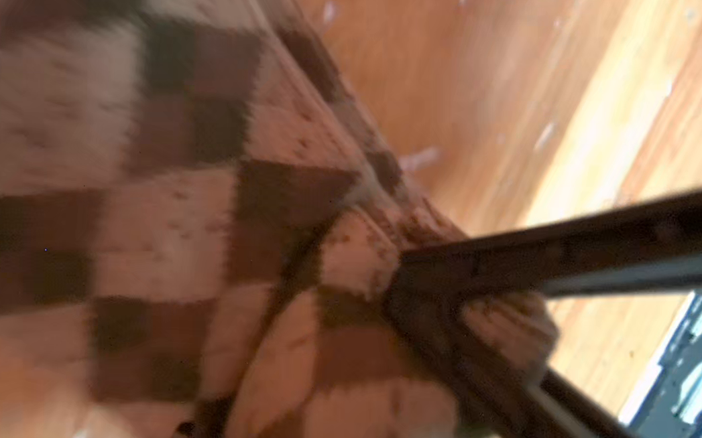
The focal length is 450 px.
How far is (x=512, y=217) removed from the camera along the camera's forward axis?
0.141m

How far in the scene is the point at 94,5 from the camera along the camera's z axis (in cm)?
7.1

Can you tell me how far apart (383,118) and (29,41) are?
0.075 metres

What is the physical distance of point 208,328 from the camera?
9.9 cm

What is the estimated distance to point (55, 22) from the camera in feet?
0.225

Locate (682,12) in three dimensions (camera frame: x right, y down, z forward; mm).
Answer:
(93, -57, 147)

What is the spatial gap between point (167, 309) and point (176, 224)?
1.9cm

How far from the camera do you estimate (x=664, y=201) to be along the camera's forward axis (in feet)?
0.246

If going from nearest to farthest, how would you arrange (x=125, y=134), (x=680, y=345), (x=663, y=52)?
(x=125, y=134) < (x=663, y=52) < (x=680, y=345)

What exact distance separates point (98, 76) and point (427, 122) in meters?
0.076

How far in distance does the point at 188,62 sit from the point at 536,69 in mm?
92

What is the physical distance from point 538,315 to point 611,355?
11.8 cm

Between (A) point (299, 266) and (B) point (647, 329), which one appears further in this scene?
(B) point (647, 329)

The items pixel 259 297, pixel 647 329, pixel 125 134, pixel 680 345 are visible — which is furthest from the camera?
pixel 680 345

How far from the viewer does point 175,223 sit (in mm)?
89

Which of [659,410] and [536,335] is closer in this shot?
[536,335]

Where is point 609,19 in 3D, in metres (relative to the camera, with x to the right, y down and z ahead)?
(0.068, -0.051, 0.134)

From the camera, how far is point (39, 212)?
0.076 metres

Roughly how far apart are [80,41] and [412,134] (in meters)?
0.076

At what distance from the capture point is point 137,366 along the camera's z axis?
0.320 ft

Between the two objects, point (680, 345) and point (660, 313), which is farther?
point (680, 345)

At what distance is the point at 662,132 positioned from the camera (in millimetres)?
161

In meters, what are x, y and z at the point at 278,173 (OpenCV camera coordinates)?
(-0.016, -0.009, 0.094)
